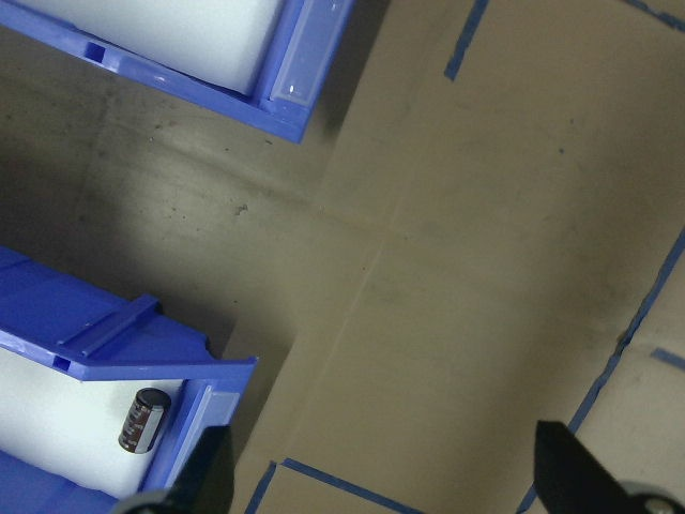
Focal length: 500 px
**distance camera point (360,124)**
Around 0.407 m

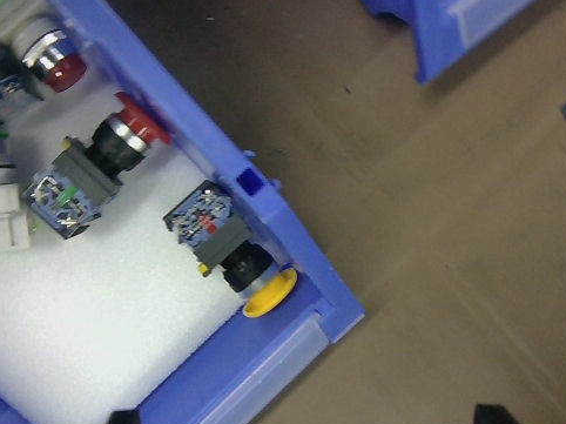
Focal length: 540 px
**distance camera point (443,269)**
Around 0.375 m

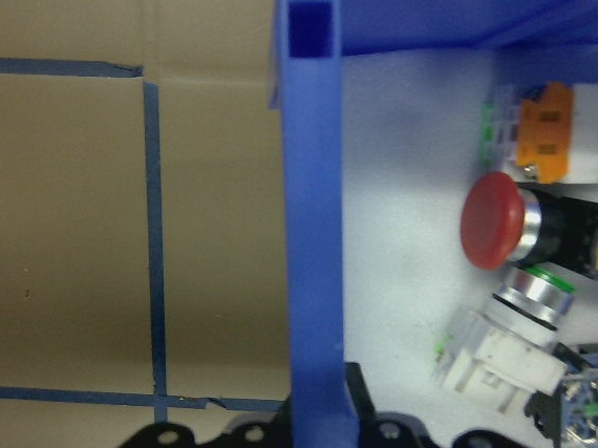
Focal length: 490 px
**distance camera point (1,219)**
Around 0.340 m

